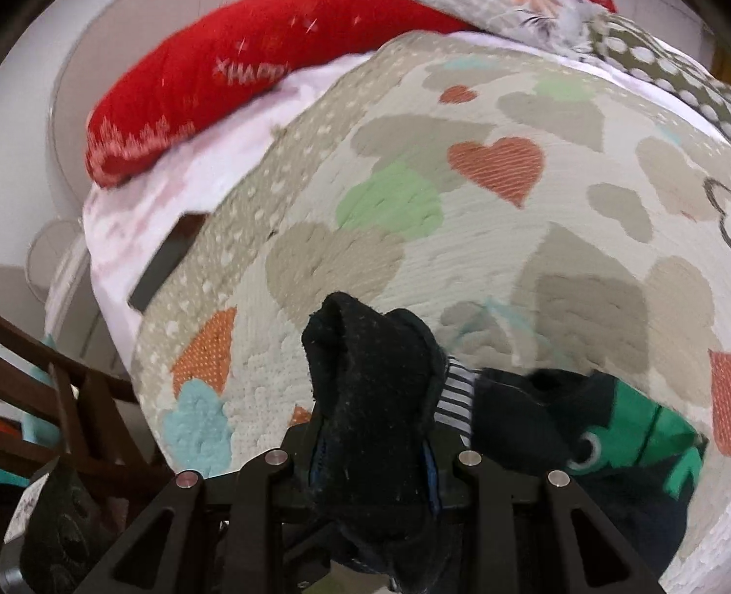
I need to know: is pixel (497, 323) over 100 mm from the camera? yep
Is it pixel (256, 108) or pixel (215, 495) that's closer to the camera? pixel (215, 495)
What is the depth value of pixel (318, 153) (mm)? 307
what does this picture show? a black gripper holding a bunched-up dark piece of fabric over a bed with a heart-patterned quilt.
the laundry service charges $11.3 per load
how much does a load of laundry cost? $11.3
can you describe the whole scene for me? a gripper is holding some dark fabric above a bed covered with a cream quilt that has hearts in beige, orange, green and blue. another dark cloth item with green parts lies on the right, and there are pillows along the far edge, including a red one. a dark flat rectangular object sits near the left edge of the bed, and some dark brown wooden furniture is at the lower left.
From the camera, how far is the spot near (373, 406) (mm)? 88
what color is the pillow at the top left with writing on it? red
